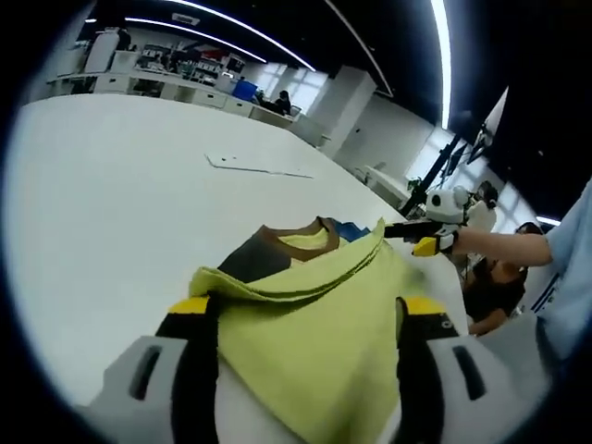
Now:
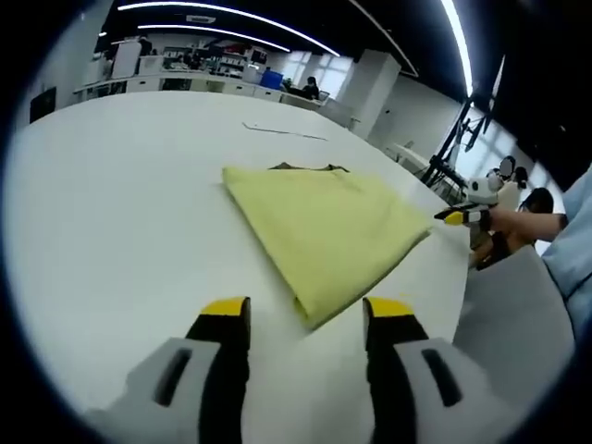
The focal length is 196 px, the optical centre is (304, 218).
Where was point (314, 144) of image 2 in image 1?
[302, 191]
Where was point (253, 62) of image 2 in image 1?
[228, 70]
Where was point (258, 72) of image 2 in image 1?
[232, 81]
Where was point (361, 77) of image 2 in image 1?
[335, 94]
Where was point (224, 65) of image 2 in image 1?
[199, 70]
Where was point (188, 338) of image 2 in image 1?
on the gripper
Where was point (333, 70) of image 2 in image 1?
[307, 85]
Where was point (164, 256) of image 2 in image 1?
out of view
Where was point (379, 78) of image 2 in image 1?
[354, 96]
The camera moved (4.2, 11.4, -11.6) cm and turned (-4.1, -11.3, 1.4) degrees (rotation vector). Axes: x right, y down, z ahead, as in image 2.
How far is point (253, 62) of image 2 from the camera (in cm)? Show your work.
In image 1: (228, 70)
Lens distortion: too large to triangulate
Depth by eye ~ 367.1 cm
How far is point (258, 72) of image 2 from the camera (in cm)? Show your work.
In image 1: (232, 81)
Lens distortion: too large to triangulate
Depth by eye ~ 211.8 cm
